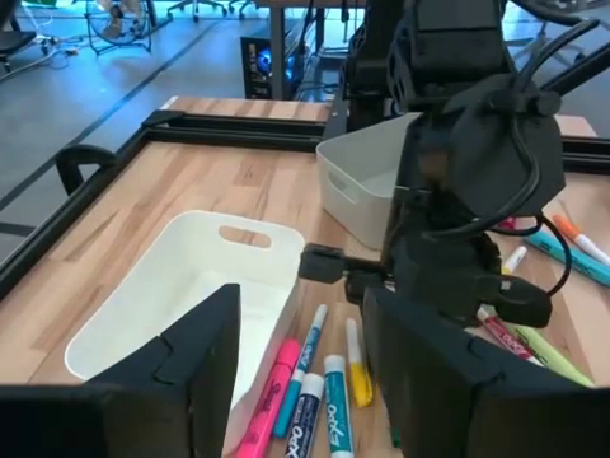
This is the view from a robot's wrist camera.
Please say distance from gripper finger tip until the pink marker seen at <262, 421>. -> 0.258 meters
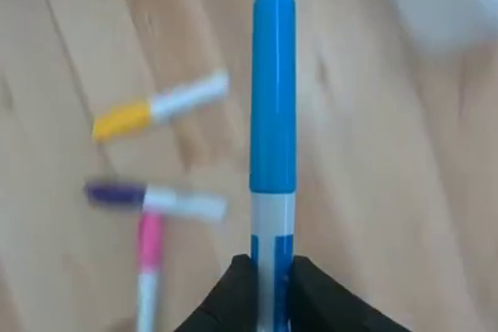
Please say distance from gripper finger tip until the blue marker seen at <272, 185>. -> 0.029 meters
